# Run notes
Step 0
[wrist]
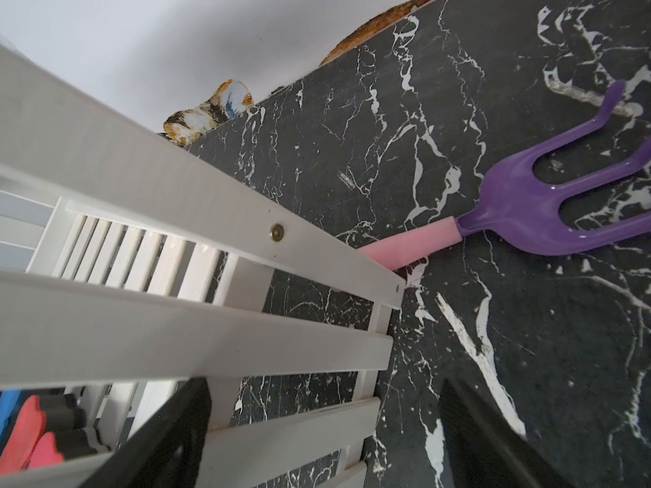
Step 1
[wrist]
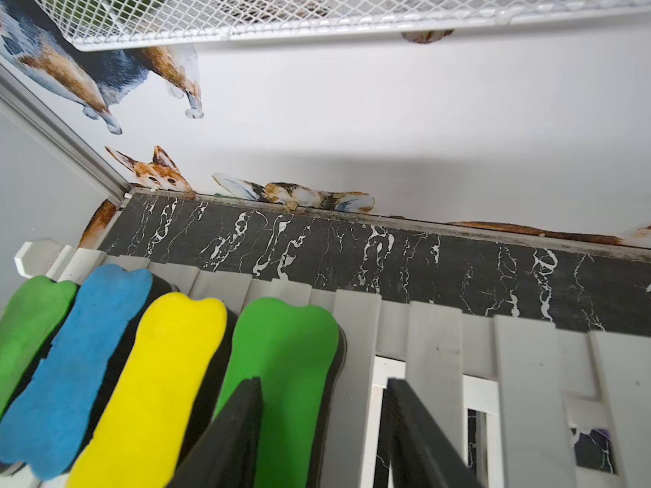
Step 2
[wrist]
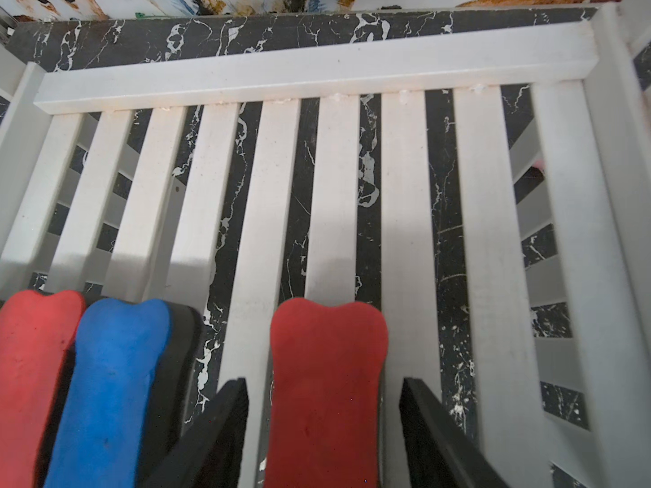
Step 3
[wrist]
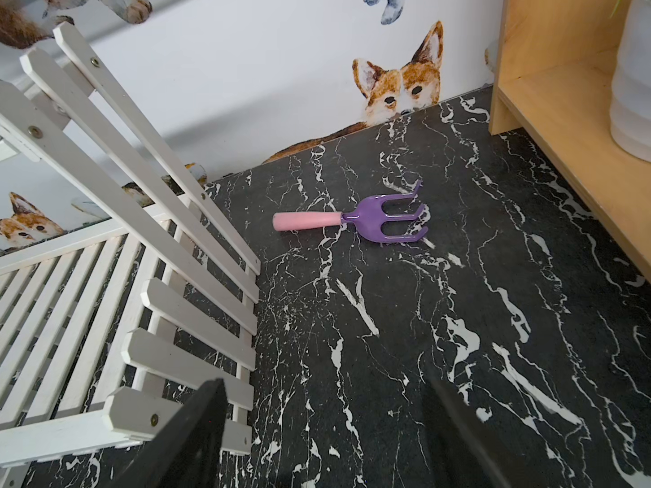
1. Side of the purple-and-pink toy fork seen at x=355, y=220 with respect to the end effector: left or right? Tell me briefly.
Right, no doubt.
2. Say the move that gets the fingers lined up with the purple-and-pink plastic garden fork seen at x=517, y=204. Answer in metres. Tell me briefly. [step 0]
Slide 0.118 metres to the right and 0.014 metres up.
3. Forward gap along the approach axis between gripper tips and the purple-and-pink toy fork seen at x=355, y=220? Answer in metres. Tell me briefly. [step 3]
It's 0.300 metres.
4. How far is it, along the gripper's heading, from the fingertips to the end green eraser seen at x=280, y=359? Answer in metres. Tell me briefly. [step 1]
0.009 metres forward.
